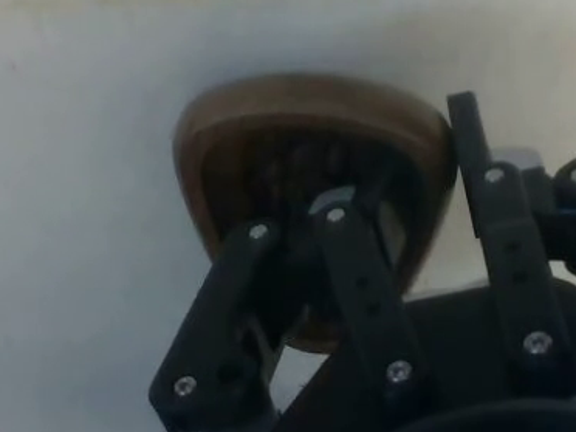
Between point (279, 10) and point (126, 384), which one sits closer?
point (279, 10)

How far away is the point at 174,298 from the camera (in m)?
0.363

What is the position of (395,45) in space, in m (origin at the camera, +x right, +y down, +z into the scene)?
(0.033, -0.053, 0.295)

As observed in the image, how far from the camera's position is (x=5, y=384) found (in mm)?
400

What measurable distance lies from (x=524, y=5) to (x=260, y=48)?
0.266 feet

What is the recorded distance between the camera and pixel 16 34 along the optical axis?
0.309 meters

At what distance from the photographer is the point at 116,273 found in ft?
1.179

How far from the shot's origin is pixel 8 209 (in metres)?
0.348

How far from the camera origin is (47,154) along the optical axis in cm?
33.3

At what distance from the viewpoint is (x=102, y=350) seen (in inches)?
15.05

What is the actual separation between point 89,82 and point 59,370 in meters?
0.135

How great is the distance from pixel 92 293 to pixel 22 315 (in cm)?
3.3

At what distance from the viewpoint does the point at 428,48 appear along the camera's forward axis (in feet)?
0.967

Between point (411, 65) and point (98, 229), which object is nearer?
point (411, 65)

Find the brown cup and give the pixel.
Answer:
(279, 138)

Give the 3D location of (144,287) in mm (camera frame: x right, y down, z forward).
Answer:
(-55, 27, 361)

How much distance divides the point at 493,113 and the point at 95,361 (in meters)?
0.191
